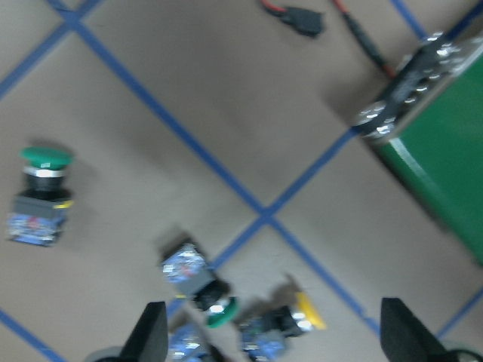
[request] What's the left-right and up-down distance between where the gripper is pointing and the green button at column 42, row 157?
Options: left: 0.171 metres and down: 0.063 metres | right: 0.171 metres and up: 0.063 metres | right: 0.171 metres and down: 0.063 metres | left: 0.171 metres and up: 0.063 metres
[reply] left: 0.171 metres and up: 0.063 metres
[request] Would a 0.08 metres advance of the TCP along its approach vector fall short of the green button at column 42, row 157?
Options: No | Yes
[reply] Yes
